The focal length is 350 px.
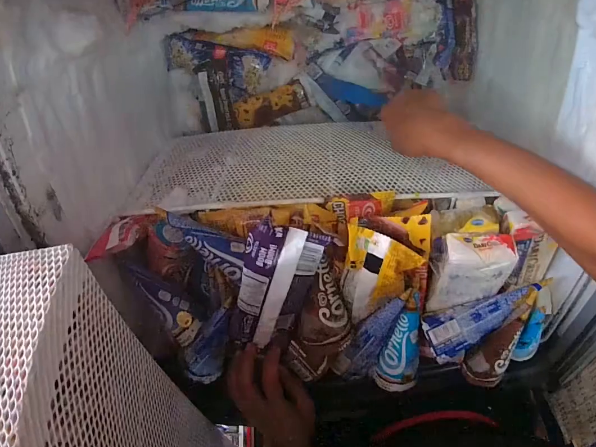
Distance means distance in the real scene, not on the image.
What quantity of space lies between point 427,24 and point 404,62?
10.9 cm

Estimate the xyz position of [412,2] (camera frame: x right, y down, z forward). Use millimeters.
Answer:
(186, -390, 492)

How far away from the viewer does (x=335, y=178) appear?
1.251 feet

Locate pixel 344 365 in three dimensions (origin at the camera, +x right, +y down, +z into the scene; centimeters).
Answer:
(5.0, 16.3, 37.1)

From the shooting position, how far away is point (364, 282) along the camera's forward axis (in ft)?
0.975

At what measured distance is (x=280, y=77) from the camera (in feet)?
1.883

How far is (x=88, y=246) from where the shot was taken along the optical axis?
0.317 metres

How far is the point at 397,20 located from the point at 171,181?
46.0 centimetres

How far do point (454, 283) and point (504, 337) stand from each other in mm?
86

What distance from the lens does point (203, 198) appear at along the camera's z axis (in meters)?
0.370

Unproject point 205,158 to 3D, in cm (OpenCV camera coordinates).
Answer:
(-12.5, -8.6, 44.7)

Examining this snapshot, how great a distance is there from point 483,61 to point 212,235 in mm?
495

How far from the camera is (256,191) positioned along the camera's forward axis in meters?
0.373

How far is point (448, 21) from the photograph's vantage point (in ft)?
1.513

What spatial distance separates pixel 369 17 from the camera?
20.19 inches

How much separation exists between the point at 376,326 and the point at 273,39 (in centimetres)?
45.5

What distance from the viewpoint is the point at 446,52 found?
47.8 centimetres

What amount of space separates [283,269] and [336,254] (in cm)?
5.5
